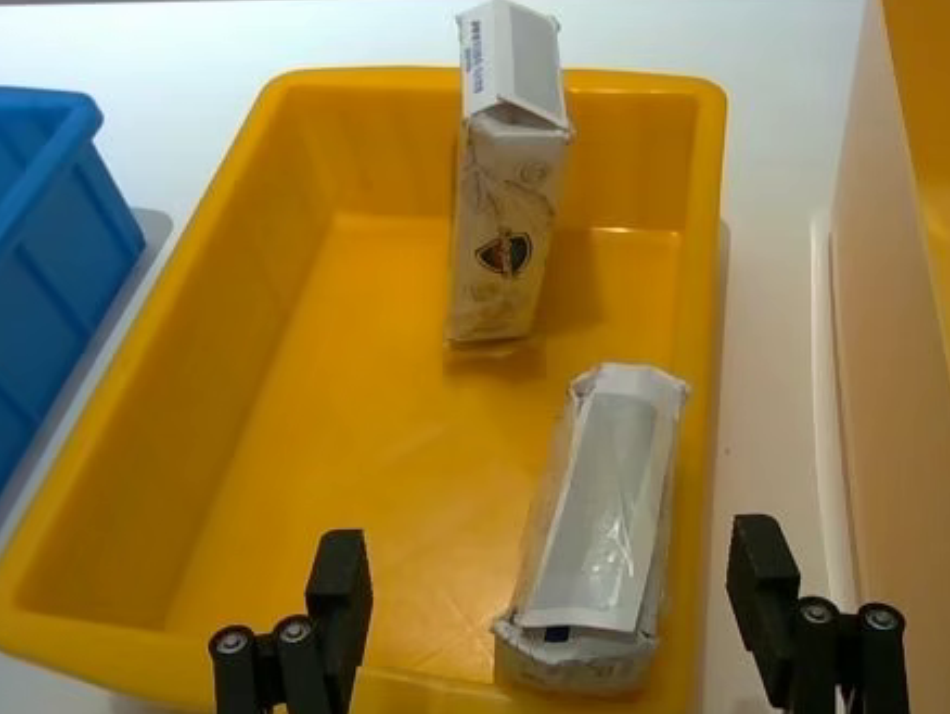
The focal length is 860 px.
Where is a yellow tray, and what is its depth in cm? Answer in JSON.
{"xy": [283, 400], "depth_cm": 32.8}
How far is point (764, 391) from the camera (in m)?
0.321
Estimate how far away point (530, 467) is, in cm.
30.3
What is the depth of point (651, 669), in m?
0.185
